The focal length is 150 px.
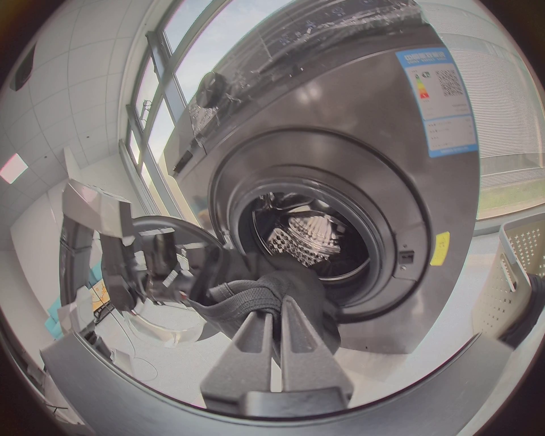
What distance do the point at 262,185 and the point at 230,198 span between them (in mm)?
94

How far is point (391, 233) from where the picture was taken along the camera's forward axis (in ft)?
0.541

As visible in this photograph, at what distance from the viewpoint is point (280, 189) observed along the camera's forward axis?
21.7cm

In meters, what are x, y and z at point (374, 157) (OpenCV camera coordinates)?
(0.108, -0.064, 0.132)

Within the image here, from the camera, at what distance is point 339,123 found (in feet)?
0.431

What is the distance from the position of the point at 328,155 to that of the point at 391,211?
0.104 meters

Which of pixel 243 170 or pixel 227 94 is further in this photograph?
pixel 243 170

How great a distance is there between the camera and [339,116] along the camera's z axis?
127 millimetres

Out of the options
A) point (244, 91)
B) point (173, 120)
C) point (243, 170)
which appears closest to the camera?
point (244, 91)

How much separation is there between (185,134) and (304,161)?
254 millimetres

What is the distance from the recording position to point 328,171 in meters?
0.173

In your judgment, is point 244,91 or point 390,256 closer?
point 244,91

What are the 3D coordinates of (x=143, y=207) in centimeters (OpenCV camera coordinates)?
(-320.1, -26.3, 289.9)

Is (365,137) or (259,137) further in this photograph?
(259,137)

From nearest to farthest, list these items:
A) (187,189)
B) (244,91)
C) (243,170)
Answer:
1. (244,91)
2. (243,170)
3. (187,189)

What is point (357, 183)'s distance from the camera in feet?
0.525

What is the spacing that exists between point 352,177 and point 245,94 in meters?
0.171

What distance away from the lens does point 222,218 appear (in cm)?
34.9

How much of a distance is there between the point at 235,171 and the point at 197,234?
0.199m

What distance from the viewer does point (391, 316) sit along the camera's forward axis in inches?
8.44

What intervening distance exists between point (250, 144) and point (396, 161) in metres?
0.187

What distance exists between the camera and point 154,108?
127.5 cm

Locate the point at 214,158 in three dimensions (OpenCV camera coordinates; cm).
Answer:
(-10.7, -10.9, 24.9)
